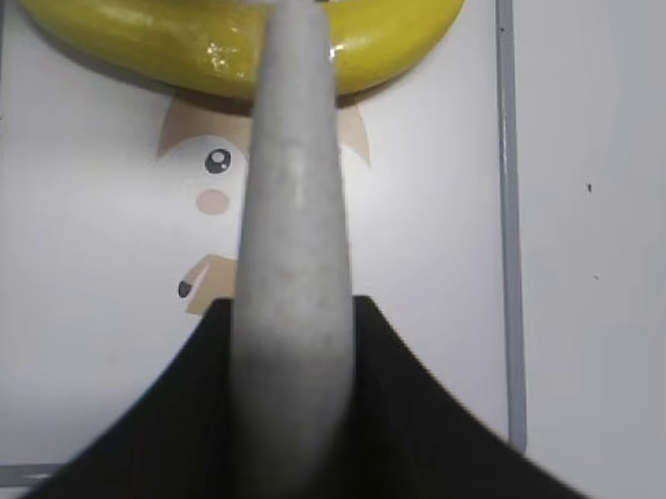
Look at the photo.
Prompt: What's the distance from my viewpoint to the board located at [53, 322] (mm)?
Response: About 264 mm

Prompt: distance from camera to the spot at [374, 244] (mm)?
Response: About 285 mm

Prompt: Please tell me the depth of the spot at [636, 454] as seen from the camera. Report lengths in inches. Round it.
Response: About 12 in

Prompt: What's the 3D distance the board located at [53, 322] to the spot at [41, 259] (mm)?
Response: About 26 mm

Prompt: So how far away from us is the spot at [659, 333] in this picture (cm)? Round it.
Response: About 31 cm

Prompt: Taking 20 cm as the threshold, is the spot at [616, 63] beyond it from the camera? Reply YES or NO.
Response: YES

